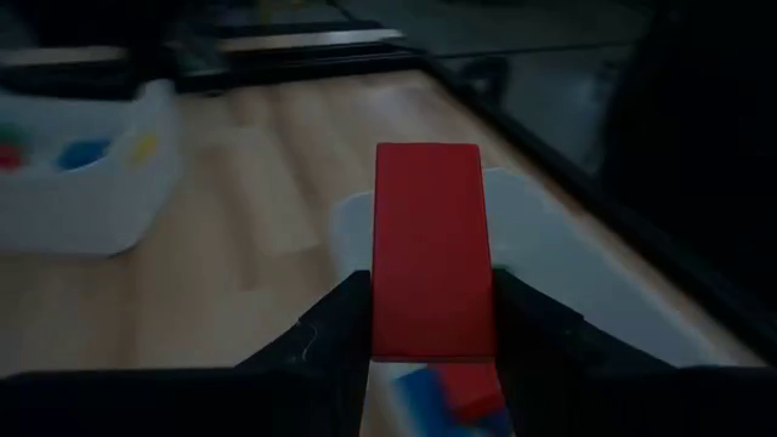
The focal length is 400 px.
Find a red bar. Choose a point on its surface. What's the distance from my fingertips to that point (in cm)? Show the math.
Where the fingertips would meet: pixel (430, 287), depth ≈ 10.9 cm
Red bar: pixel (427, 243), depth ≈ 10.1 cm
Ahead = object depth - fingertip depth = 10.1 - 10.9 = -0.8 cm
Right of the fingertips ≈ -0.1 cm
Down from the fingertips ≈ -1.3 cm
Total distance = √(ahead² + right² + down²) = √((-0.8)² + (-0.1)² + (-1.3)²) = 1.5 cm
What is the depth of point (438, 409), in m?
0.207
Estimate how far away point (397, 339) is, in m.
0.091
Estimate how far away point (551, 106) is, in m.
2.480
